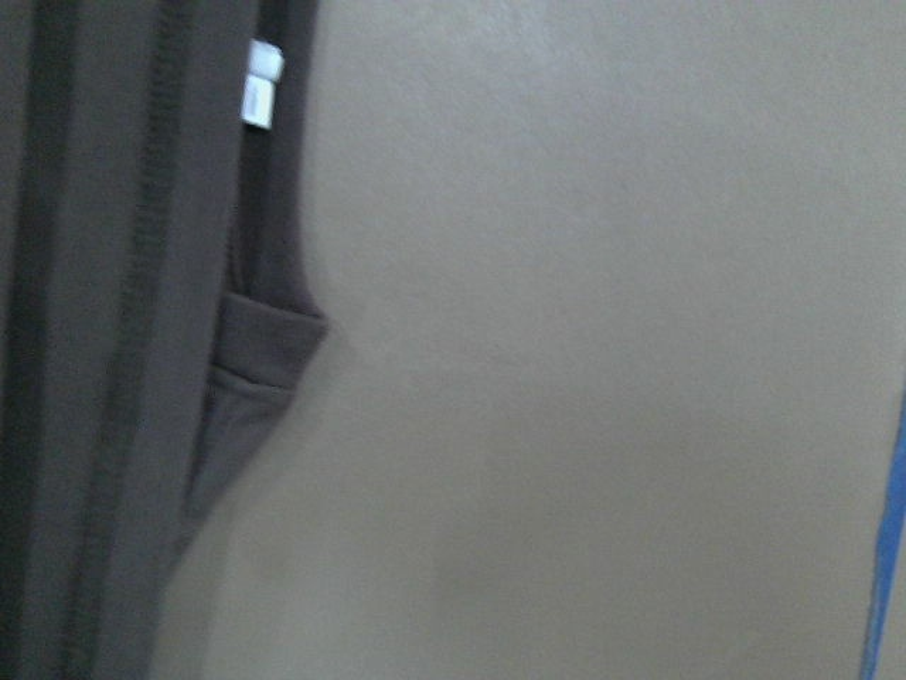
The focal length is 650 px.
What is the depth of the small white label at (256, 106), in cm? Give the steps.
Actual size ≈ 1.1 cm
Edge pixels: (255, 126), (260, 78)
Size in the image = √((260 - 255)² + (126 - 78)²) = 48 px
Distance = focal length · actual size / size in the image = 650 · 1.1 / 48 = 14.9 cm
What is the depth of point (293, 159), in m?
0.159
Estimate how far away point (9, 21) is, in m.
0.139
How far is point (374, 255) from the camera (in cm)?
16.6
